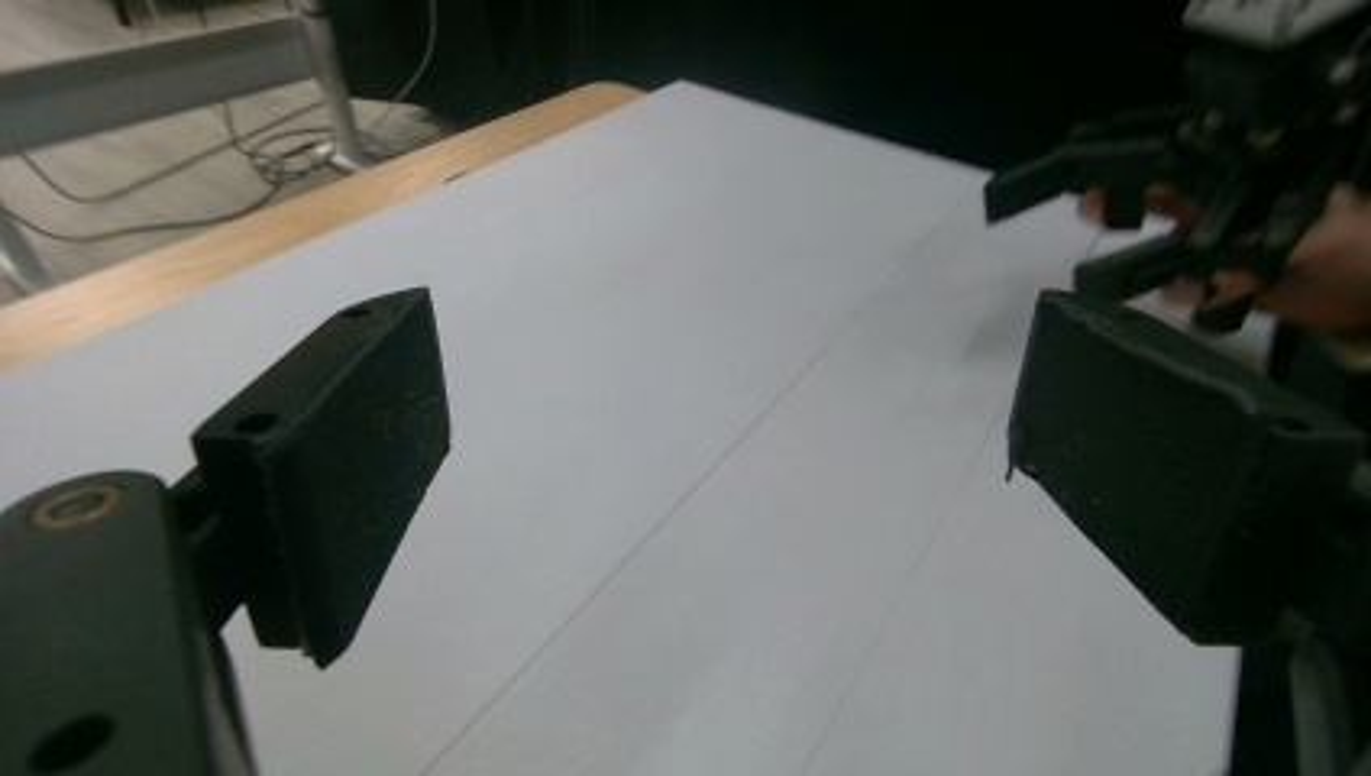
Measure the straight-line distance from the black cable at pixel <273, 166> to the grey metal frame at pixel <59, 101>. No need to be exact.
56 cm
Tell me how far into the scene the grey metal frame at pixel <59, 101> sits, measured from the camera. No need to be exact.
136 cm
